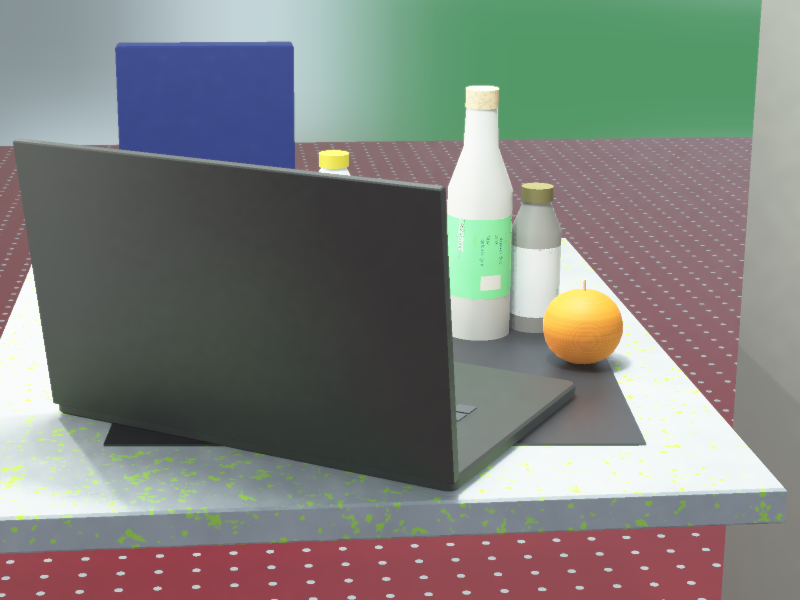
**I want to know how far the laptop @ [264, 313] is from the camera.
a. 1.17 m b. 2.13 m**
a. 1.17 m

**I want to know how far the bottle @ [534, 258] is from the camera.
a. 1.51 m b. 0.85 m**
a. 1.51 m

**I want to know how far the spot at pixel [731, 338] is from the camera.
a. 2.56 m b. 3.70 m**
b. 3.70 m

